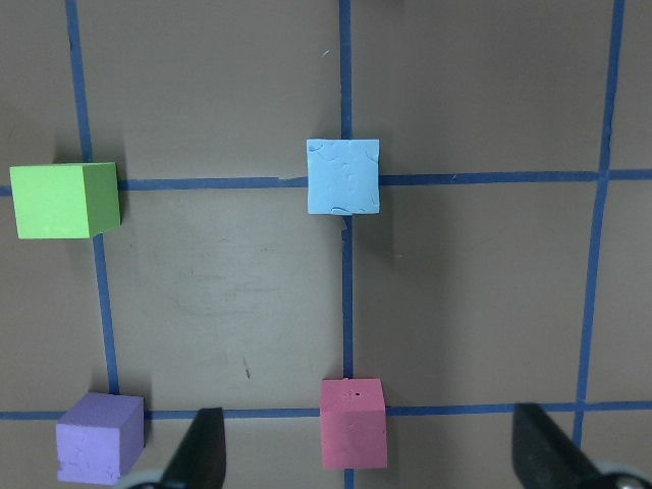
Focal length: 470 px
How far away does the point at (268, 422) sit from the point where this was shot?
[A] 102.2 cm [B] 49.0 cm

B

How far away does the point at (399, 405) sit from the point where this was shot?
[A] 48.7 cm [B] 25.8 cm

A

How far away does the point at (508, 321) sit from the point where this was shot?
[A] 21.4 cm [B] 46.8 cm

B

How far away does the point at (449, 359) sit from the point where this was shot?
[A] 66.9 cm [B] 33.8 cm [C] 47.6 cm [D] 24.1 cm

C

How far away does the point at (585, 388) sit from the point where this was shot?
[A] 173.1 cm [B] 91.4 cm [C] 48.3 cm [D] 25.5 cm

C

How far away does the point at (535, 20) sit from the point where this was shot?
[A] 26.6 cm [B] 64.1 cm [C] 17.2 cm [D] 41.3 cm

D

